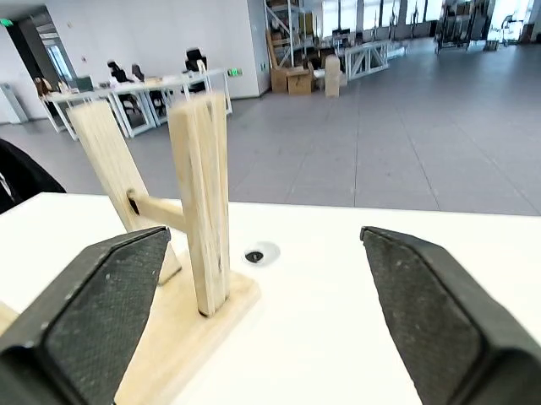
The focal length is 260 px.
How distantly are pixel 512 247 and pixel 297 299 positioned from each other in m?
0.287

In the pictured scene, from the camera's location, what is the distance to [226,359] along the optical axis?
0.856ft

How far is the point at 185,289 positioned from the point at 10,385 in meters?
0.283

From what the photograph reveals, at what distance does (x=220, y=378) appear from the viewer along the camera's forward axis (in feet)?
0.806

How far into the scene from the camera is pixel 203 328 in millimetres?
265

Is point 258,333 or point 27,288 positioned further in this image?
point 27,288

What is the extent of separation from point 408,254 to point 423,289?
0.033 ft

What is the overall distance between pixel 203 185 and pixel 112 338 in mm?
135

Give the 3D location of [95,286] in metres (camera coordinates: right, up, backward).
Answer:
(-0.041, -0.016, -0.061)

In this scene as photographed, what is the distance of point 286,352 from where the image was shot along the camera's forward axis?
0.259 m

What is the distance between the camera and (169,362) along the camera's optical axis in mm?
239

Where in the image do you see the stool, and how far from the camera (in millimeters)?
(199, 210), 198 millimeters

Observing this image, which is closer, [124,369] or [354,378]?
[124,369]

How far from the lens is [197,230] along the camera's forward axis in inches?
8.31

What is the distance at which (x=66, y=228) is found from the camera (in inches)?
20.82

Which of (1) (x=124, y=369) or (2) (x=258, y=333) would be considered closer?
(1) (x=124, y=369)

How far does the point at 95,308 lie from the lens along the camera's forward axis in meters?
0.061

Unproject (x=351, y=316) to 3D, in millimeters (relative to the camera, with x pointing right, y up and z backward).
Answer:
(92, -108, -283)
